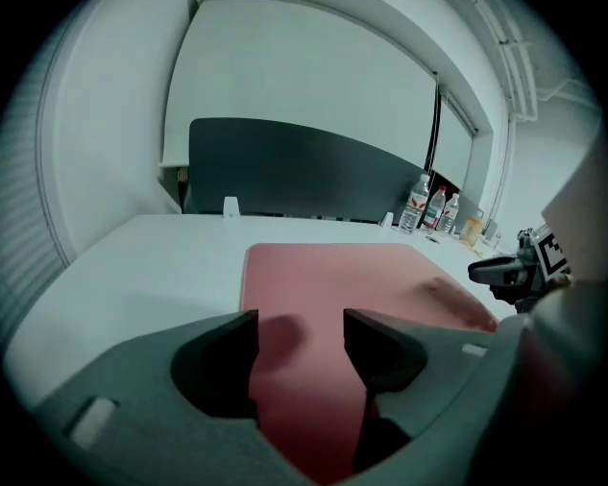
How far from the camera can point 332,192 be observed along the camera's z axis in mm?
407

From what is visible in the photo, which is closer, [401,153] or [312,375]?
[312,375]

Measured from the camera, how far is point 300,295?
182 mm

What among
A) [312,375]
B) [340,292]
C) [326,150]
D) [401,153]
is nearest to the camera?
[312,375]

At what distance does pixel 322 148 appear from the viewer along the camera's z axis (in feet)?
1.095

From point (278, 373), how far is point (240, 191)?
1.246ft

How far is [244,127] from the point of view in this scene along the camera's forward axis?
0.884 feet

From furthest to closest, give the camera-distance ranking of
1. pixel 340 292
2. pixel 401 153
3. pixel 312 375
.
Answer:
1. pixel 401 153
2. pixel 340 292
3. pixel 312 375

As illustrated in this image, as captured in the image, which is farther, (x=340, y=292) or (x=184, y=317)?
(x=340, y=292)

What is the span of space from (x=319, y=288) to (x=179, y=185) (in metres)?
0.830

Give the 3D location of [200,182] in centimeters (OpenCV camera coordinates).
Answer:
(-26.7, -15.6, 30.9)

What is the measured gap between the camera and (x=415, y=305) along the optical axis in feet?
0.594

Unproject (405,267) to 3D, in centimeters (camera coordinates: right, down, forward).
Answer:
(21.9, 5.4, 27.3)

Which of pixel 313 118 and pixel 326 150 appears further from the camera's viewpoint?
pixel 313 118

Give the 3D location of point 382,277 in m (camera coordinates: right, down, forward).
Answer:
(0.140, 0.061, 0.236)

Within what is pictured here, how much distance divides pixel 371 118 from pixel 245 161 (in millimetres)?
571

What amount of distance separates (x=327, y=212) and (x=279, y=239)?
200mm

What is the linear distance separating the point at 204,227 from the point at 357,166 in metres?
0.442

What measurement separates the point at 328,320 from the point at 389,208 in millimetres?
487

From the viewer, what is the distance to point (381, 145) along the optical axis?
54.2 centimetres

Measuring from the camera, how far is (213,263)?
0.684ft

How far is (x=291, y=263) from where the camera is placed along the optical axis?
0.778ft

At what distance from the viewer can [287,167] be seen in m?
0.344
